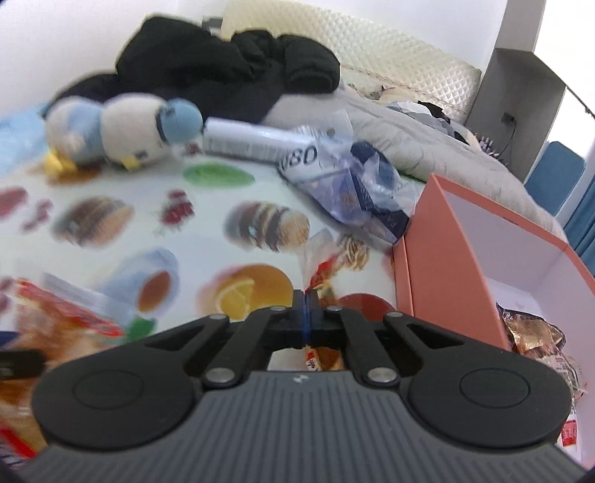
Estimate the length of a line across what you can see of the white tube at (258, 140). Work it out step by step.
True size ≈ 6.0 cm
Opposite edges: (255, 161), (261, 126)
Size in the image = √((261 − 255)² + (161 − 126)²) = 36 px
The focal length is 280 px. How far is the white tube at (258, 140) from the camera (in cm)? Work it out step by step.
Distance from the camera = focal length × true size ÷ size in the image = 280 × 6.0 ÷ 36 = 46.7 cm
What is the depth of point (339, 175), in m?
0.344
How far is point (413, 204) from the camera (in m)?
0.328
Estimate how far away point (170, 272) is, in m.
0.236
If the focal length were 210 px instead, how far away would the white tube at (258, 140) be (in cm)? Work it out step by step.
Distance from the camera = focal length × true size ÷ size in the image = 210 × 6.0 ÷ 36 = 35.0 cm
